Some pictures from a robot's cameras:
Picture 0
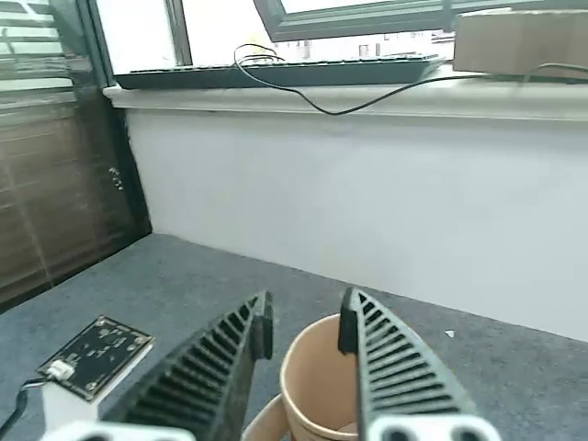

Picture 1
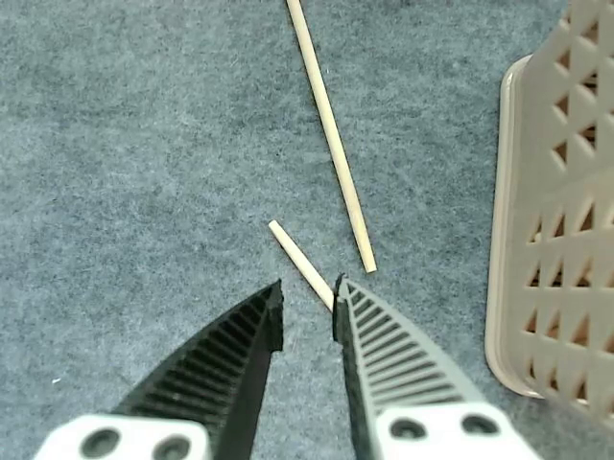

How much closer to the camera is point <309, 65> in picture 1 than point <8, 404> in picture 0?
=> 24.1 cm
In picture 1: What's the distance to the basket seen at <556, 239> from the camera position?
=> 13.2 cm
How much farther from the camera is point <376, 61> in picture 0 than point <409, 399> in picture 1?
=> 35.3 cm
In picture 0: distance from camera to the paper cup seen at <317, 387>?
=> 24.1 cm
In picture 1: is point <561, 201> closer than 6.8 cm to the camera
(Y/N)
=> N
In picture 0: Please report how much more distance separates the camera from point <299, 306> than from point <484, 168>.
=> 10.1 cm
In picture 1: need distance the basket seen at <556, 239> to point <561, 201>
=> 1.1 cm
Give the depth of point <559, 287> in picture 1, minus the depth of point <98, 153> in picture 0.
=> -55.8 cm
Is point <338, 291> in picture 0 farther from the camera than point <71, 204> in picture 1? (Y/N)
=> Y
